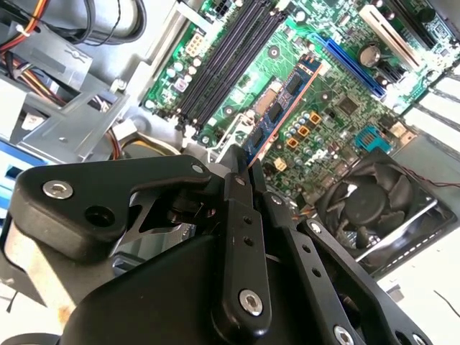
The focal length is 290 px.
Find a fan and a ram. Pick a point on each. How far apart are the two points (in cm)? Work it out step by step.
Fan: pixel (374, 208), depth ≈ 25.8 cm
Ram: pixel (282, 107), depth ≈ 14.8 cm
Gap in the image plane ≈ 12.4 cm
Depth gap = 25.8 - 14.8 = 11.0 cm
Distance = √(gap in the image plane² + depth gap²) = √(12.4² + 11.0²) = 16.6 cm
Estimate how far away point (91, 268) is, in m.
0.07
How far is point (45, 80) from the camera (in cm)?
27.3
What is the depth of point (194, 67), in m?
0.28
